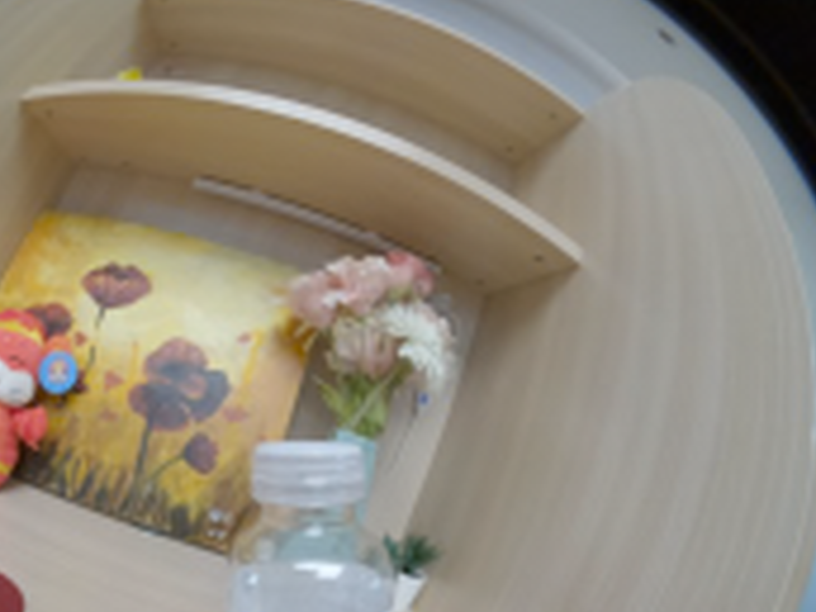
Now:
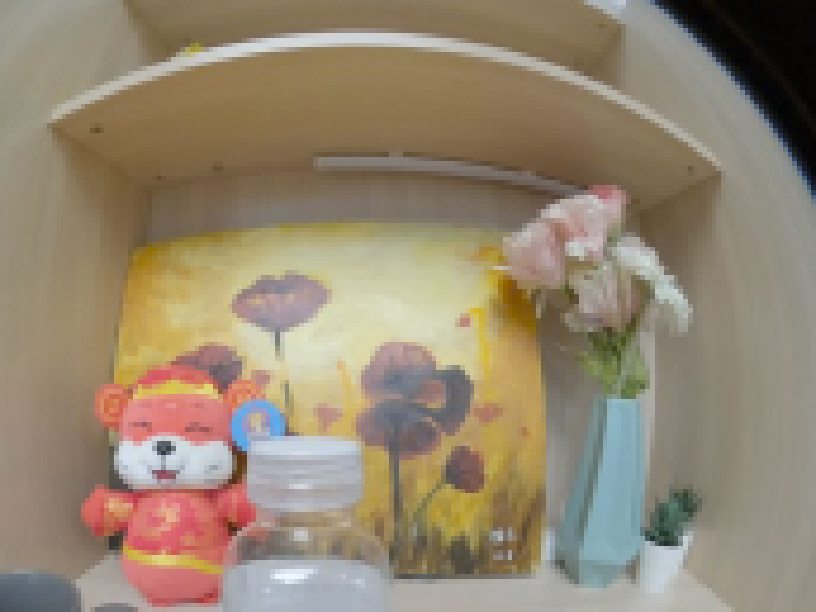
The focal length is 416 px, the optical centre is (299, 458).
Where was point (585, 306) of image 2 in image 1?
[342, 349]
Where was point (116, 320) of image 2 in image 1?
[6, 263]
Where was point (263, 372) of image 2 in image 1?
[81, 334]
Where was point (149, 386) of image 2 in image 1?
[0, 320]
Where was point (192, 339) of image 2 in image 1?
[46, 294]
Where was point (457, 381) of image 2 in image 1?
[218, 383]
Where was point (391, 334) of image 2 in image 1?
[181, 332]
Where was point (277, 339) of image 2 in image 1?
[101, 312]
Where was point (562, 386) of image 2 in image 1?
[328, 418]
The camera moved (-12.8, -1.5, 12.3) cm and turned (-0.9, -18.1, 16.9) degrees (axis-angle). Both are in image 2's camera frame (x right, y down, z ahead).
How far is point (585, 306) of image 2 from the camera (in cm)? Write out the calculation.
Match in image 1: (342, 349)
Lens distortion: too large to triangulate
Estimated depth ≈ 30.9 cm
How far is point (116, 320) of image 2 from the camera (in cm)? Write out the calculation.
Match in image 1: (6, 263)
Lens distortion: too large to triangulate
Estimated depth ≈ 46.5 cm
